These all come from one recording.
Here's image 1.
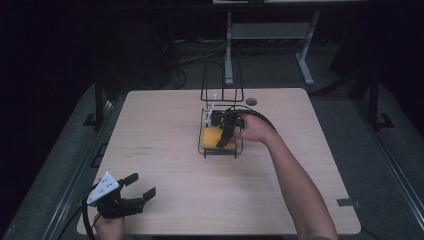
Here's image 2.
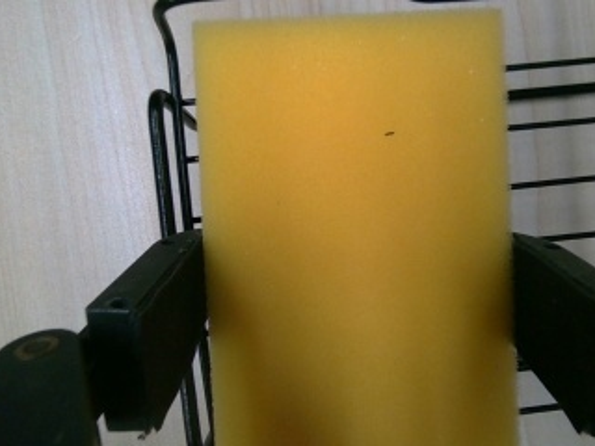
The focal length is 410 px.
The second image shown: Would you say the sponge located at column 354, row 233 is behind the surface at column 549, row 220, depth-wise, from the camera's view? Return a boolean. False
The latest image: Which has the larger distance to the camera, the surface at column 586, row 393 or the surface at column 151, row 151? surface at column 151, row 151
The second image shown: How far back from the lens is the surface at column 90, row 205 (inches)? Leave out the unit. 6.2
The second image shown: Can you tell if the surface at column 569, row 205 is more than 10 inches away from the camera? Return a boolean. False
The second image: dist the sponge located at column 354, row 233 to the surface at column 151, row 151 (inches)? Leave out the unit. 4.4
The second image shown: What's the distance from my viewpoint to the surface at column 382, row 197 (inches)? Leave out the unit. 2.8
